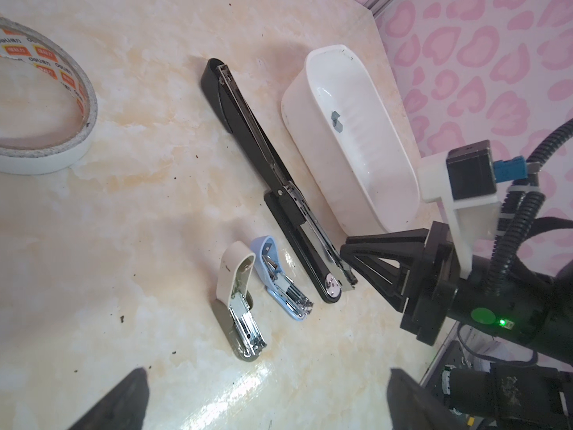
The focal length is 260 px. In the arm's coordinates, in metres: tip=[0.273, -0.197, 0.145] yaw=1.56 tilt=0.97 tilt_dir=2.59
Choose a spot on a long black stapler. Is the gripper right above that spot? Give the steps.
Long black stapler: at (331, 274)
Where the gripper would land: (153, 355)
Gap right in the image ≈ 0.199 m
Gap up in the image ≈ 0.076 m
Image right, in the arm's axes = (cos(yaw), sin(yaw)) = (cos(1.56), sin(1.56)) = (0.011, 1.000)
Image up, in the arm's axes = (-sin(yaw), cos(yaw)) = (-1.000, 0.011)
Move = gap right · image right + gap up · image up = 0.199 · (0.011, 1.000) + 0.076 · (-1.000, 0.011) = (-0.074, 0.200) m
Goal = tip + move = (0.273, -0.197) + (-0.074, 0.200) = (0.199, 0.003) m
Length of the move = √((-0.074)² + 0.200²) = 0.213 m
Lined up (within 0.02 m)? 0.213 ≥ 0.02, so no
